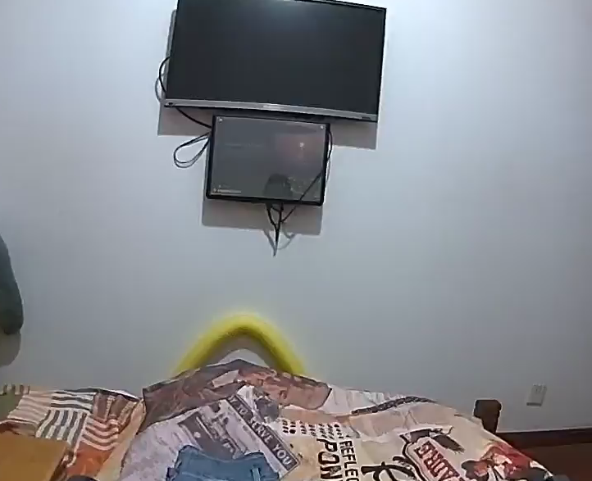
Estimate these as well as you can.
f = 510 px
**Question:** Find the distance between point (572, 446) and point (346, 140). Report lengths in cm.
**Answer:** 170

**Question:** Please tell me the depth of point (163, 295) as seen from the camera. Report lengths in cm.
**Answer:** 175

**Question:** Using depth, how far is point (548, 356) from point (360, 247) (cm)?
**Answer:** 97

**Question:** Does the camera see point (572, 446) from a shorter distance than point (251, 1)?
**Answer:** no

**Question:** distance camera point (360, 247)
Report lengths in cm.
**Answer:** 181

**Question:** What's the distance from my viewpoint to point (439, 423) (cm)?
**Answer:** 90

